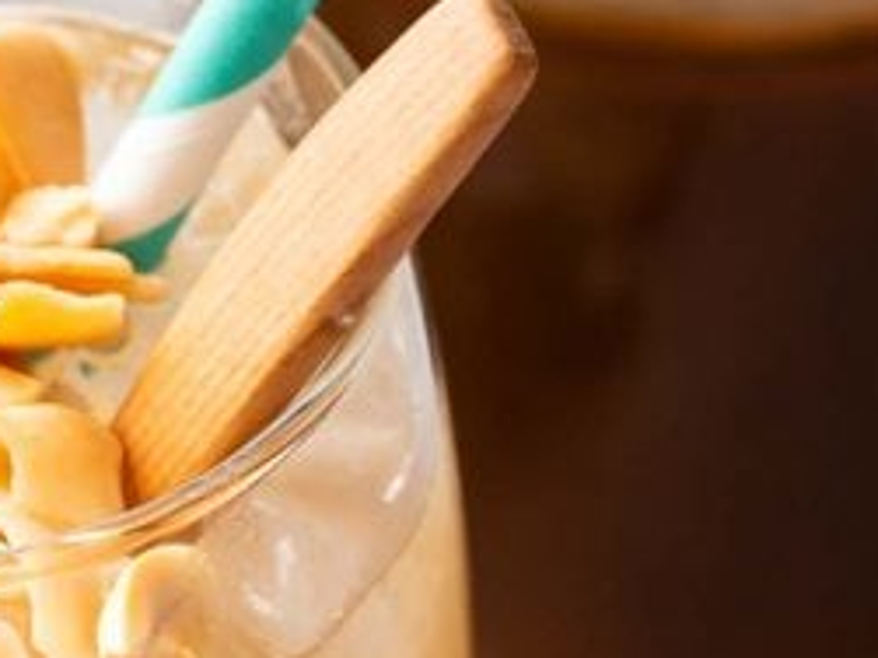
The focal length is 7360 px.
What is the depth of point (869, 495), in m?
0.620
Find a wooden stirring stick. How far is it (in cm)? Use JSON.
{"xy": [323, 239], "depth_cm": 46.5}
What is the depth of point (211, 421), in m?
0.472
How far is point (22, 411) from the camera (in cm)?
47.2
